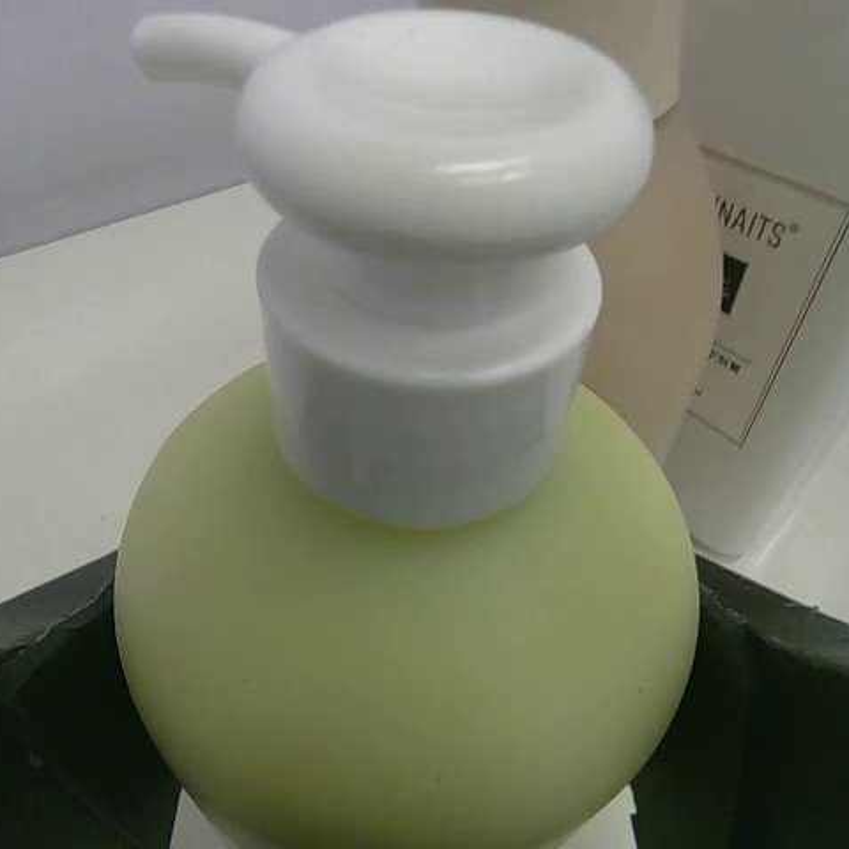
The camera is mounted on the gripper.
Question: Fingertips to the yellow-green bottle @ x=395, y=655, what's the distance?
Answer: The gap is 8.4 cm.

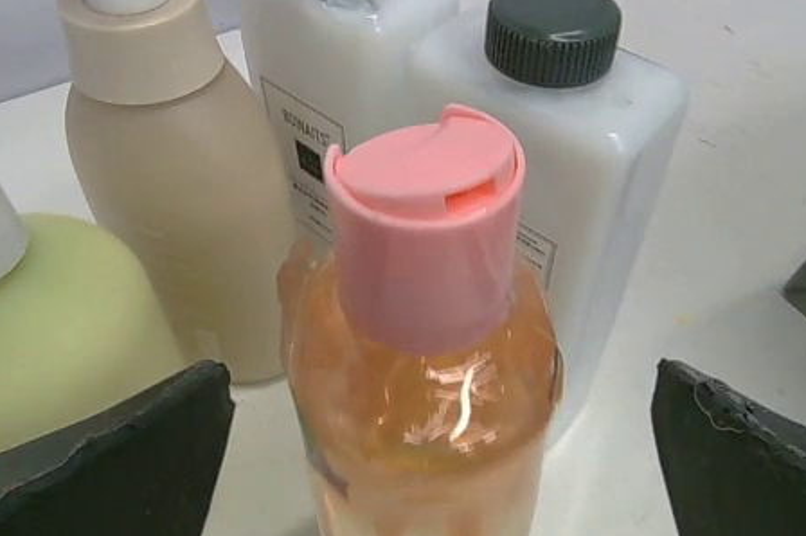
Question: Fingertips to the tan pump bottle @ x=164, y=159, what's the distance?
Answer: The gap is 13.1 cm.

